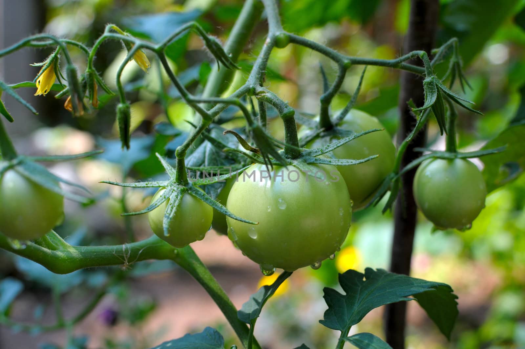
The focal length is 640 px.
The wilted yellow flower @ (x=46, y=80) lies at roughly 25 cm from the camera.
For the large green tomato @ (x=289, y=215), the width is 4 cm.
Judging from the image, the tomato stalk @ (x=451, y=128) is about 2 cm long.
